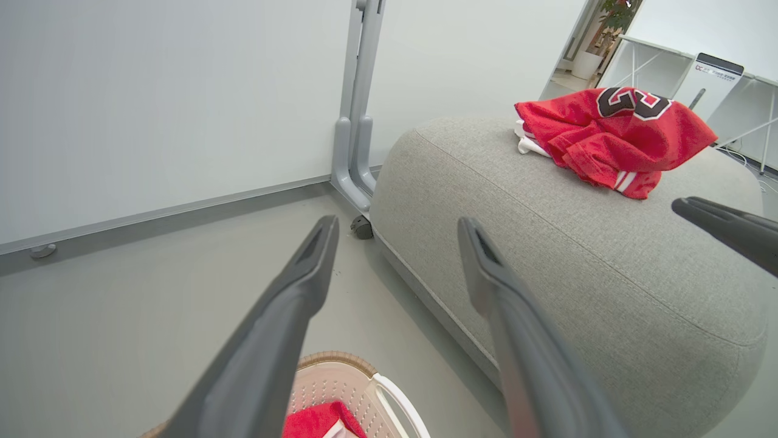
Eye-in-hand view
[request] Please identify which of the caster near [360, 225] and the basket near [336, 378] is nearest the camera. Reply in plain English.
[reply] Between the caster near [360, 225] and the basket near [336, 378], the one more in the foreground is the basket.
[request] For my lab report, what is the width of the garment near [620, 134], in inches? Reply in plain English.
[reply] The width across the garment near [620, 134] works out to 5.0 inches.
[request] How far off is the garment near [620, 134] from whoever took this picture, in inches? Reply in plain English.
[reply] The camera is separated from the garment near [620, 134] by 14.5 inches.
